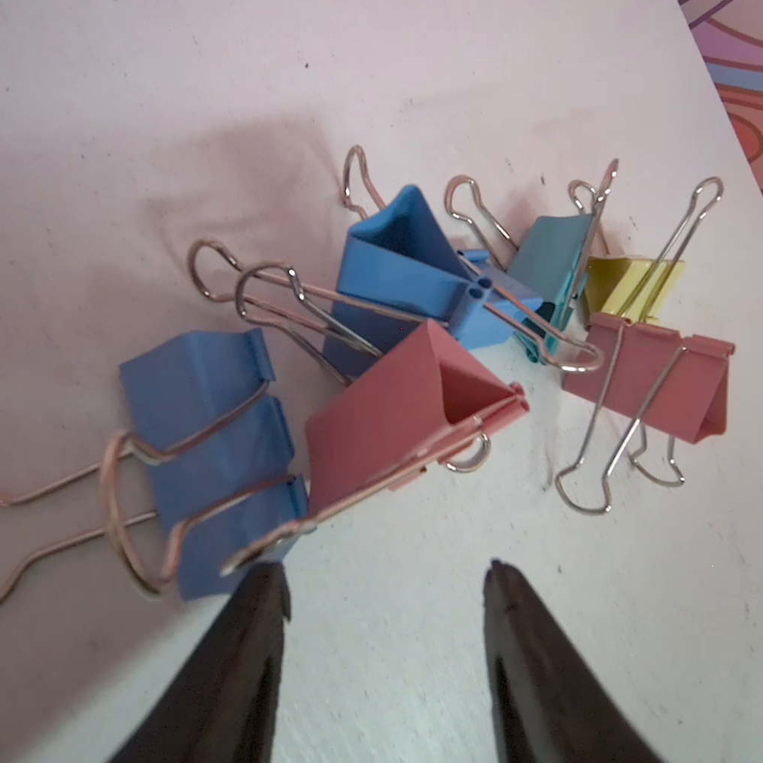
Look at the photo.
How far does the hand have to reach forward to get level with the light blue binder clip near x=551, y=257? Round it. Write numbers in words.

five inches

